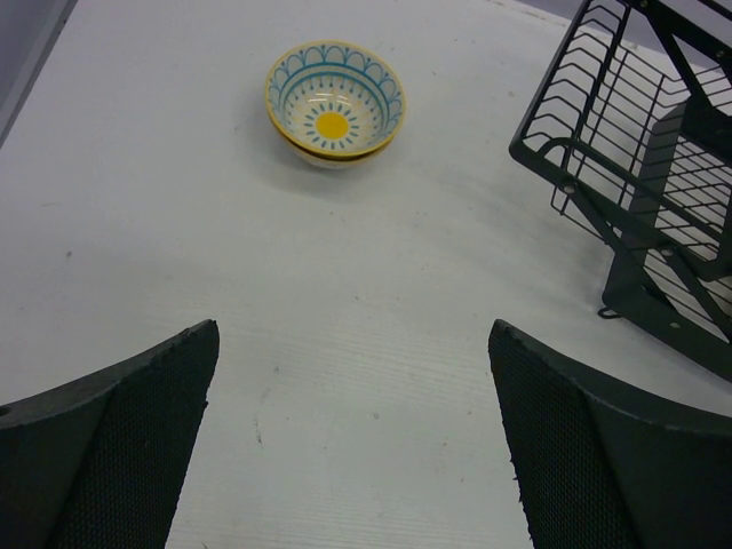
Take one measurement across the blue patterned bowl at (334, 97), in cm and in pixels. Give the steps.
True span ≈ 12.3 cm
Opposite edges: (265, 100), (404, 100)
Span in pixels = 404 − 265 = 139 px
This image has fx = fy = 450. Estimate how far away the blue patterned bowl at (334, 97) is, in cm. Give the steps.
Depth = focal length × true span / span in pixels = 450 × 12.3 / 139 = 39.8 cm
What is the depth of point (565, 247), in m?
0.481
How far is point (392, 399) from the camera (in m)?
0.385
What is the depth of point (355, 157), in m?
0.387
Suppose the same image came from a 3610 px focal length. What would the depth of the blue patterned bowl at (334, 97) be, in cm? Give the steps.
Depth = focal length × true span / span in pixels = 3610 × 12.3 / 139 = 319.4 cm
